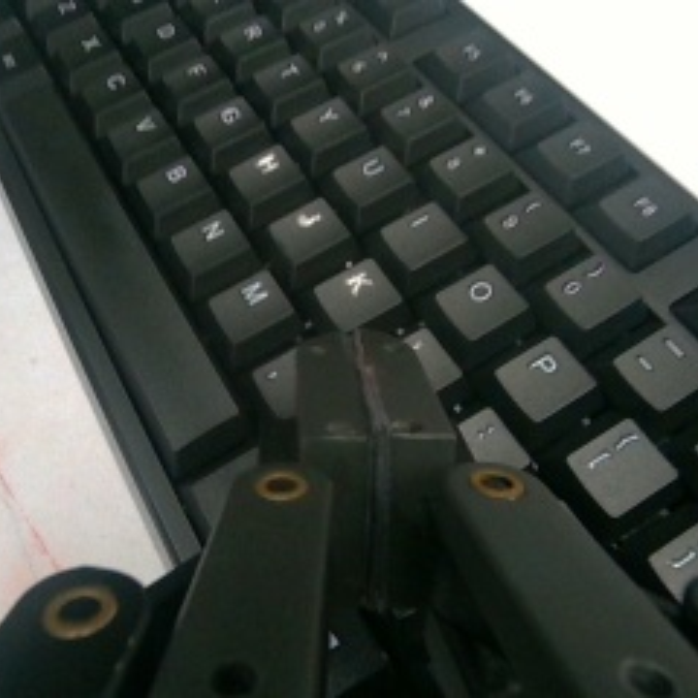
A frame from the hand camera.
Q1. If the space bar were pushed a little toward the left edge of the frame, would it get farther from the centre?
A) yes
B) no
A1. A

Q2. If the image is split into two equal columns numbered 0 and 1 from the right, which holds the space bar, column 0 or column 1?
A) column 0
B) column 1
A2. B

